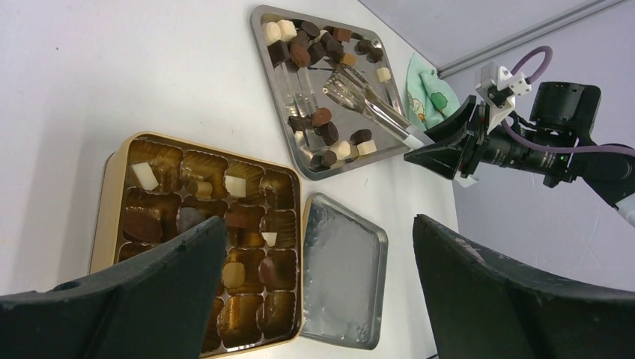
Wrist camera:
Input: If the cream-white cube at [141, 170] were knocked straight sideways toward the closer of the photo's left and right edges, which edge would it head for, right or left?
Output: Left
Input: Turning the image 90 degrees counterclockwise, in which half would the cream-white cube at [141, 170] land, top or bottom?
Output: Bottom
